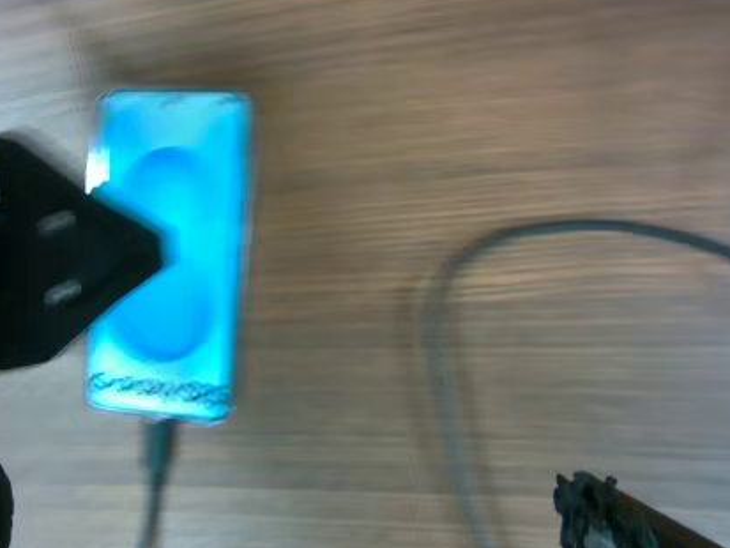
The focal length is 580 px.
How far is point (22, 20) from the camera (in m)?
0.273
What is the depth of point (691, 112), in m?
0.221
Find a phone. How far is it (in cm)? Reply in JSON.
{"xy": [170, 154], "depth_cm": 25.3}
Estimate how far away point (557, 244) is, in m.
0.233
